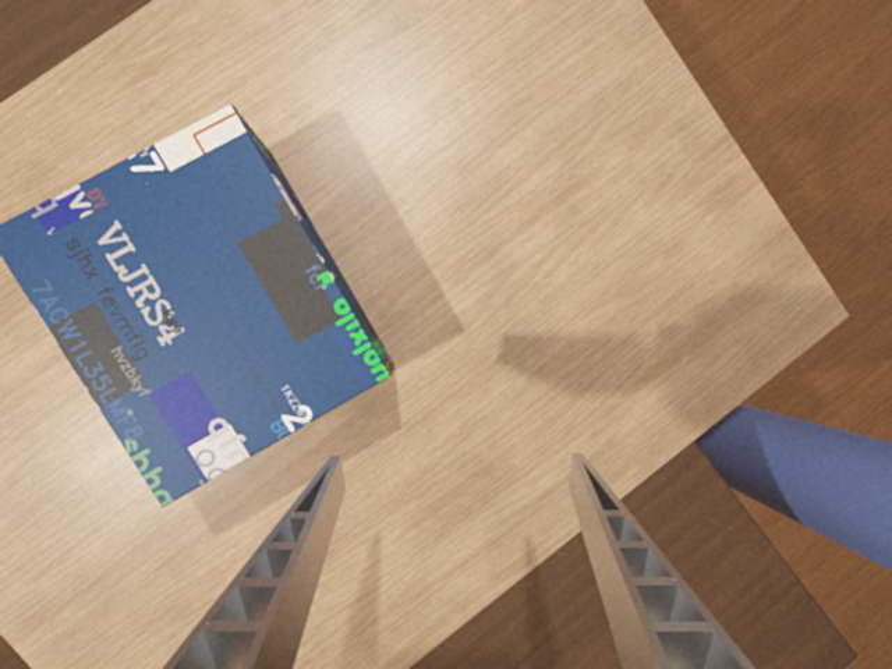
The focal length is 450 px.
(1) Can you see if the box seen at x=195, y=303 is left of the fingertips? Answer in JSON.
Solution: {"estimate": true}
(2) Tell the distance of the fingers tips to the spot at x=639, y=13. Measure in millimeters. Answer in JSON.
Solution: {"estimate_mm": 304}
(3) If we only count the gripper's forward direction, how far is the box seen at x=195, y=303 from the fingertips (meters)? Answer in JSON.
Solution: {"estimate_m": 0.065}
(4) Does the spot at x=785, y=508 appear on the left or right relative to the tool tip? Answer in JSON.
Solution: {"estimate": "right"}
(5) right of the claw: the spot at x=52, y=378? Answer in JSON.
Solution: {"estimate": false}
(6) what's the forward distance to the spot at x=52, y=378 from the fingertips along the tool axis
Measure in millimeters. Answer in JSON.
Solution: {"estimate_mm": 98}
